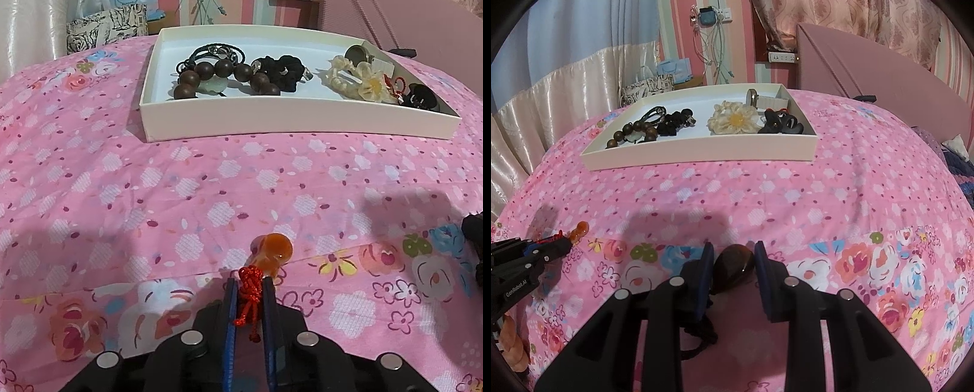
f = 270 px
[request] Check whether the tray located at (293, 123) lies at a greater depth than the spot at (335, 299). True or false?
[reply] true
[request] Is it the spot at (471, 168) or the red knot located at (249, 300) that's closer to the camera?
[reply] red knot located at (249, 300)
[request] How far off is the spot at (372, 167) from whoever took this picture? (in cm) Digits only.
[reply] 20
[request] the depth at the spot at (109, 10)? (in cm) Digits only.
[reply] 51
